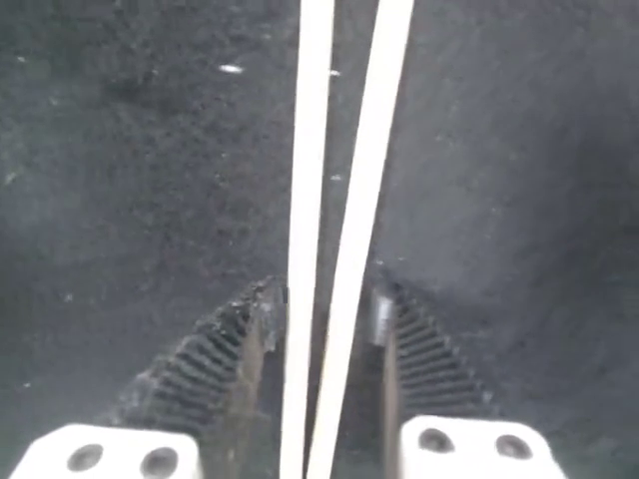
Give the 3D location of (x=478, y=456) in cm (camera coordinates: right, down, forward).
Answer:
(2.7, 3.6, 7.4)

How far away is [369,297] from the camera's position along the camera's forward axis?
0.112 meters

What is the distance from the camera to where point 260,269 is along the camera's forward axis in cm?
11.6

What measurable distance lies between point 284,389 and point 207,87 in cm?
7.8

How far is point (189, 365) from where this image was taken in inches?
3.72

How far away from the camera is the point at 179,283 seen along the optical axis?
4.63 inches

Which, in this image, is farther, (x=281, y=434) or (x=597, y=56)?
(x=281, y=434)

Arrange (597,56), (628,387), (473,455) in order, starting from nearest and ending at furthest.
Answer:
(473,455) < (597,56) < (628,387)

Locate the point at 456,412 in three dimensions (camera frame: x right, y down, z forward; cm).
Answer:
(2.6, 3.3, 8.5)

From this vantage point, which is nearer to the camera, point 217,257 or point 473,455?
point 473,455

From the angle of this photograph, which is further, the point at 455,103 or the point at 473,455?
the point at 455,103

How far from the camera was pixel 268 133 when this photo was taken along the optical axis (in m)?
0.108

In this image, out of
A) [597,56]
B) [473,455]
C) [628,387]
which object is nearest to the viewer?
[473,455]

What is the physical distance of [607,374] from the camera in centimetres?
12.3

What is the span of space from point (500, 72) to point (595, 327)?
71 mm

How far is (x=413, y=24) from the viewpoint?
0.327 ft

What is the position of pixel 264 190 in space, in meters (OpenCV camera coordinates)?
(-0.012, -0.011, 0.111)

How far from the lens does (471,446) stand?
0.247ft

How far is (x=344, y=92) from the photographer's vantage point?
0.105 metres

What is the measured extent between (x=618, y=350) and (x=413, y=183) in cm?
7.2

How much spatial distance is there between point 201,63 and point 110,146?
3.0 cm

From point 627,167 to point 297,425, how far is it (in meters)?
0.105

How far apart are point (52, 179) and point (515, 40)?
0.369ft
